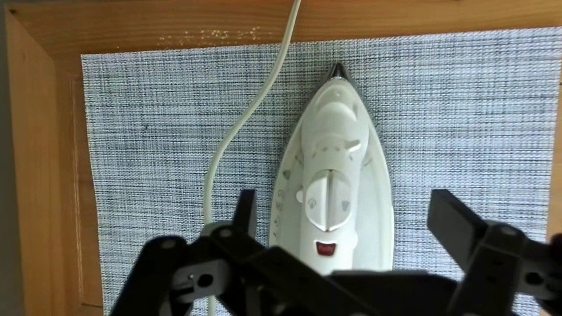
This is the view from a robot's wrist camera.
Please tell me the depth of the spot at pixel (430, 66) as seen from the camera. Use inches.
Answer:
11
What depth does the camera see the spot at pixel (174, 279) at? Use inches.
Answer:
4
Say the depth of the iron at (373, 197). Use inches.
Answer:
10
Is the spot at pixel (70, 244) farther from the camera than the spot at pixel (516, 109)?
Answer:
yes
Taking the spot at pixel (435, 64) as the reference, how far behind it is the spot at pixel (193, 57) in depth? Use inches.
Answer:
2
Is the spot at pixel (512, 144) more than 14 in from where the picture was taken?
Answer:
no
